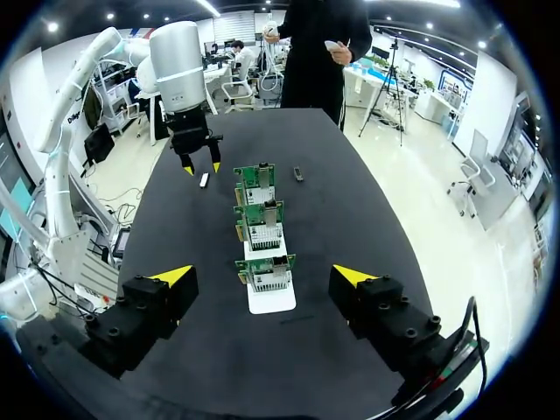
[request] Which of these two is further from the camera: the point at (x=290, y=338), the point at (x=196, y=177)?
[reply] the point at (x=196, y=177)
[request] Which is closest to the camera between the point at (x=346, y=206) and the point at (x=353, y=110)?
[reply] the point at (x=346, y=206)
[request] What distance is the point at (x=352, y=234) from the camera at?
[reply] 36.1 centimetres
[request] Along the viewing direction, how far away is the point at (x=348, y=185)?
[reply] 44.6 centimetres
